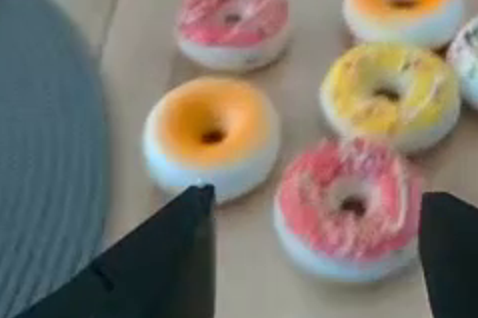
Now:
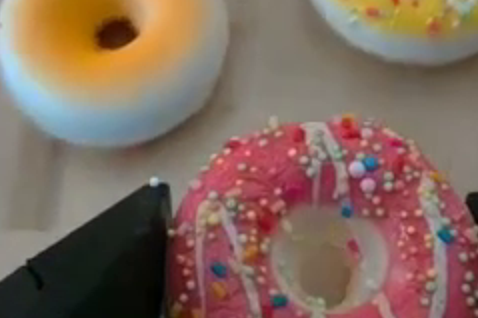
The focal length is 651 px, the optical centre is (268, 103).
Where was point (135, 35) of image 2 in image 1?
[224, 136]
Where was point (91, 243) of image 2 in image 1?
on the gripper
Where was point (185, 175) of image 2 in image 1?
[249, 219]
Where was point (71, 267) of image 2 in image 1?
on the gripper
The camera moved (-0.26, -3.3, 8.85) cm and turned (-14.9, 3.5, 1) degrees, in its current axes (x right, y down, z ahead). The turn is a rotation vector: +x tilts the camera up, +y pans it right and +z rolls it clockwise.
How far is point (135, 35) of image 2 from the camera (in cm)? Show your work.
In image 1: (224, 136)
Lens distortion: small
With the camera's turn undone = (224, 136) rotated by (14.9, -3.5, -1) degrees = (181, -35)
Parallax in y = -35 - 35 = -70 px
Pixels from centre = -35 - 103 = -138 px
Depth = (focal length × move down - pixels from centre × move ahead) / parallax = (651 × (-3.3) - (-138) × 8.85) / (-70) = (-2148.3 - (-1221.3)) / (-70) = -927 / (-70) = 13.2 cm
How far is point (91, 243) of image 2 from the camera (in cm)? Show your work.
In image 1: it moves with the camera, so can't triangulate
Depth by eye ≈ 8.0 cm
